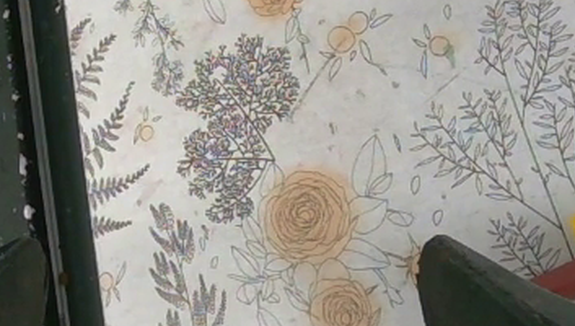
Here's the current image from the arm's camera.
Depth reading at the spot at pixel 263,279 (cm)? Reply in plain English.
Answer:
Roughly 30.2 cm from the viewpoint.
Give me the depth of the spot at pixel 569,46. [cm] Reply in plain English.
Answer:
Somewhere near 27.4 cm.
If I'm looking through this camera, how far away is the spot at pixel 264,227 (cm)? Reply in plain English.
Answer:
Approximately 30.6 cm.
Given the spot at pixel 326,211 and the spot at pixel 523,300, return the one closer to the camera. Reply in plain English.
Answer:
the spot at pixel 523,300
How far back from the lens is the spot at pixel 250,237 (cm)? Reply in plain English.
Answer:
About 30.7 cm.
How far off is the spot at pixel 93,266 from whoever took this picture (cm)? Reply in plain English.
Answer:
Somewhere near 33.7 cm.
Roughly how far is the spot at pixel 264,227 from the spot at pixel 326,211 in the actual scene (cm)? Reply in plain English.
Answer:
Somewhere around 2.9 cm.
